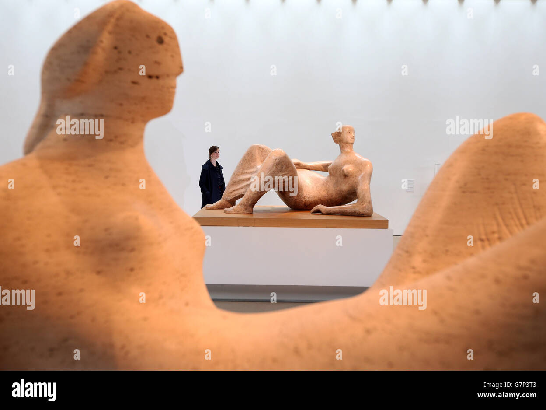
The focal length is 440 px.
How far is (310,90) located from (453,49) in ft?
6.77

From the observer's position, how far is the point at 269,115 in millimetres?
6117

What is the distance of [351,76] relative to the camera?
6091 millimetres

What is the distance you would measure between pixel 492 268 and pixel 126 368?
464mm

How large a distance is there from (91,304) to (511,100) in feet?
22.2

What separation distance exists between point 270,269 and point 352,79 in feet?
11.8

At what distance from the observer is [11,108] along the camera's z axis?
20.1 feet

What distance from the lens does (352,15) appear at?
19.8 ft

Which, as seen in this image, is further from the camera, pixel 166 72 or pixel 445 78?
pixel 445 78

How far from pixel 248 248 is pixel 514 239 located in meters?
3.01

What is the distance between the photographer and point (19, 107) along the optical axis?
242 inches

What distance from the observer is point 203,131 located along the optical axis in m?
6.09

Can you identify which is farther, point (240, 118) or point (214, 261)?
point (240, 118)

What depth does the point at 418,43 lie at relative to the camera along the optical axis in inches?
239

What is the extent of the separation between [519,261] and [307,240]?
296 centimetres

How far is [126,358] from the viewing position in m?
0.57

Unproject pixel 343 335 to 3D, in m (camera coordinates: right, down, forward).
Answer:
(0.09, 0.16, 0.53)

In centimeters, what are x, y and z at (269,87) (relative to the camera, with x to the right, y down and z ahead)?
(-5, -162, 607)

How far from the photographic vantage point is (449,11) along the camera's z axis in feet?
19.9

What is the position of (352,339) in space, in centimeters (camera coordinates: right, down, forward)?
(10, 16, 53)
